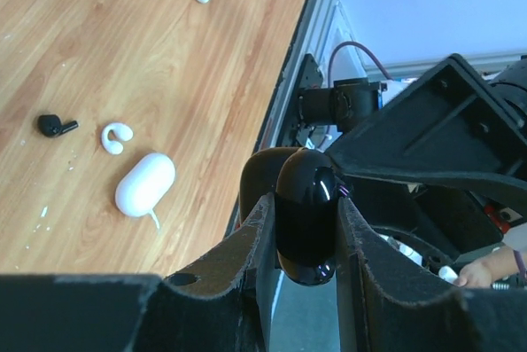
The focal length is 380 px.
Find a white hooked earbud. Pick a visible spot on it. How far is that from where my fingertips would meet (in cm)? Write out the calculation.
Where the fingertips would meet: at (307, 202), depth ≈ 14.9 cm
White hooked earbud: at (114, 136), depth ≈ 33.9 cm
Forward = object depth − fingertip depth = 33.9 − 14.9 = 19.0 cm
Right of the fingertips ≈ -17.3 cm
Down from the fingertips ≈ -3.5 cm
Total distance = √(forward² + right² + down²) = √(19.0² + (-17.3)² + (-3.5)²) = 25.9 cm
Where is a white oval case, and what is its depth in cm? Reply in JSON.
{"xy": [145, 184], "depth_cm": 34.5}
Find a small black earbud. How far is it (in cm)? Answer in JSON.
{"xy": [54, 126], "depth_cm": 28.5}
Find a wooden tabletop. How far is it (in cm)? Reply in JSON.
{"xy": [62, 47], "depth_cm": 30.1}
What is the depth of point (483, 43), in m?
0.846
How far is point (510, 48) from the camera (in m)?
0.840
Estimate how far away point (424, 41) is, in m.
0.875
